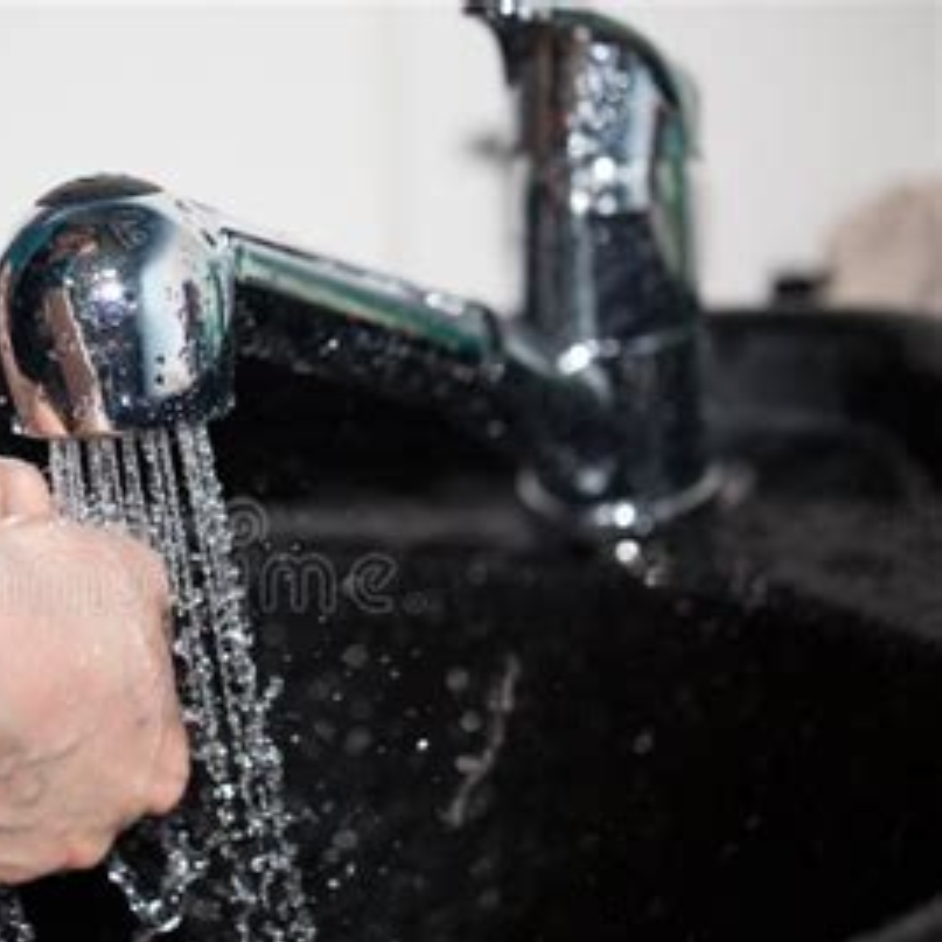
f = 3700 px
Tell me how far it is between the point at <278, 467> and the chrome sprayer nozzle at <113, 313>. Write numbers in words.
One hundred sixty-six millimetres
How much deeper does the point at <471, 225> sit in the image than the chrome sprayer nozzle at <113, 313>? Write numbers in words.
Three hundred sixteen millimetres
the depth at the point at <260, 57>? Write numbers in words.
One thousand fifty-four millimetres
Measure the point at <211, 75> to the point at <471, 225>, straight line. Write numbers in words.
Ninety-seven millimetres
At what distance from the camera does the point at <278, 467> appear? Write numbers in words.
Nine hundred thirty-seven millimetres
i need the depth for the point at <211, 75>
Write numbers in words.
One thousand fifty-three millimetres
